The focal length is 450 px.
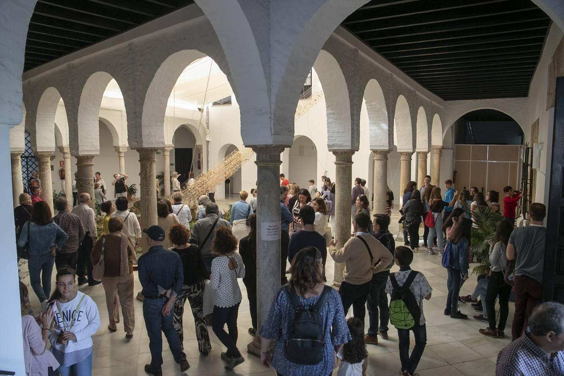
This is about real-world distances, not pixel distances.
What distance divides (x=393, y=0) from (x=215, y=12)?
2713 mm

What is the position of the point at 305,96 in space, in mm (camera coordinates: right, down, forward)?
(975, -3728, 18401)

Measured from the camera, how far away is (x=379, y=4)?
6.03 metres

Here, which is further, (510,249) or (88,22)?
(88,22)

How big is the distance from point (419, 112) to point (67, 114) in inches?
397

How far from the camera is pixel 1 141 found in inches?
107

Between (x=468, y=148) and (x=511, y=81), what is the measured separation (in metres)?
8.28

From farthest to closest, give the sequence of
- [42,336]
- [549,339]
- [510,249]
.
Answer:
[510,249] → [42,336] → [549,339]

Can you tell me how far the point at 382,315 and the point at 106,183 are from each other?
59.4ft

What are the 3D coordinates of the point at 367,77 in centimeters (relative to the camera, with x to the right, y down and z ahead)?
(162, -210, 853)

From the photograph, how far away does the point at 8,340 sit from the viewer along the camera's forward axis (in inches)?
107

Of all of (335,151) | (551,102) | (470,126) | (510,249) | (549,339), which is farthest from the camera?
(470,126)

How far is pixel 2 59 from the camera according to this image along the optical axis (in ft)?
8.89

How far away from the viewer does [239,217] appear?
7.37 meters

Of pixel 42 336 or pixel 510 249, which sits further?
pixel 510 249

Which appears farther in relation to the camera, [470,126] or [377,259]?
[470,126]

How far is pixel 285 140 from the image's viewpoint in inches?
198

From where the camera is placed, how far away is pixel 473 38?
26.5 ft

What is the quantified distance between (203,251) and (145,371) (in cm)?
173

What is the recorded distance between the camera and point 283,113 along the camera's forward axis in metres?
4.97

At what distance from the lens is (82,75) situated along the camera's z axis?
8.75 meters

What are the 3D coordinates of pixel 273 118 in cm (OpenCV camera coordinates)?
(-9, -75, 486)

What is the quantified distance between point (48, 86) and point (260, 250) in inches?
302
